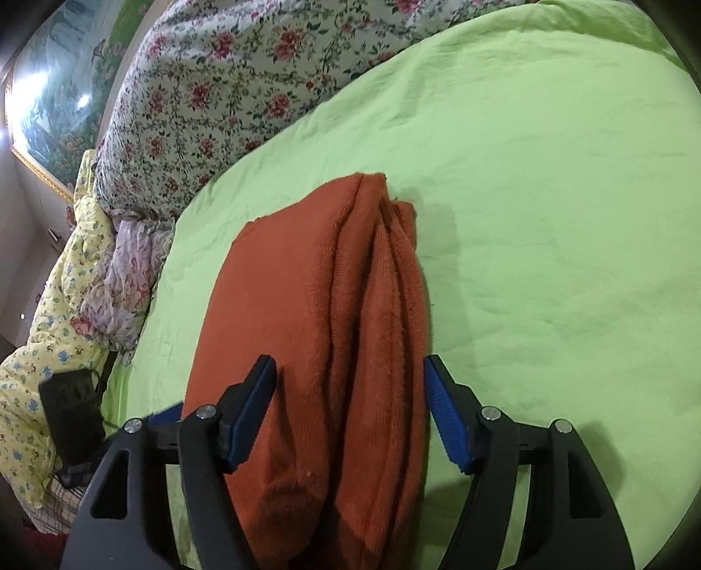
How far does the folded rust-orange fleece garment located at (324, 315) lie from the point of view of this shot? I'd estimate 4.5 inches.
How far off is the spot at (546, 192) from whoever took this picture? 4.3 inches or so.
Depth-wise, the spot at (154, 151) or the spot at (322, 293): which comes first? Closer: the spot at (322, 293)
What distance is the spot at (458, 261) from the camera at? About 5.2 inches from the camera.
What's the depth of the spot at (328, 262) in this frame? Approximately 4.9 inches.
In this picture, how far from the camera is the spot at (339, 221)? 5.3 inches, roughly.
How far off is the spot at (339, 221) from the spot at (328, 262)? roughly 1.0 inches
